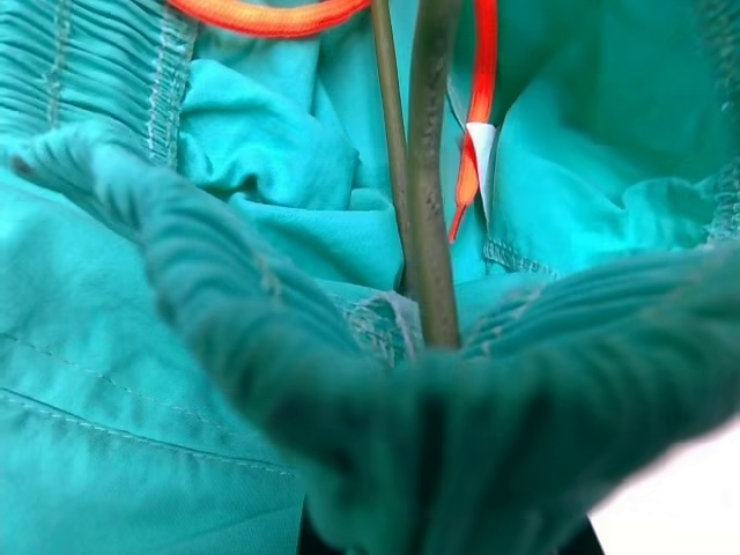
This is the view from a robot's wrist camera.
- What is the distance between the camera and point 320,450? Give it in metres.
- Roughly 0.080 m from the viewpoint.
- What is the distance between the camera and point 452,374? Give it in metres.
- Roughly 0.070 m from the viewpoint.
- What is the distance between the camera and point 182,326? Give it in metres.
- Roughly 0.099 m from the viewpoint.
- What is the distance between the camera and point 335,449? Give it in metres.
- Roughly 0.079 m from the viewpoint.
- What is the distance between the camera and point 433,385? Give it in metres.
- Roughly 0.068 m from the viewpoint.
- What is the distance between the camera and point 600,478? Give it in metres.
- Roughly 0.073 m from the viewpoint.
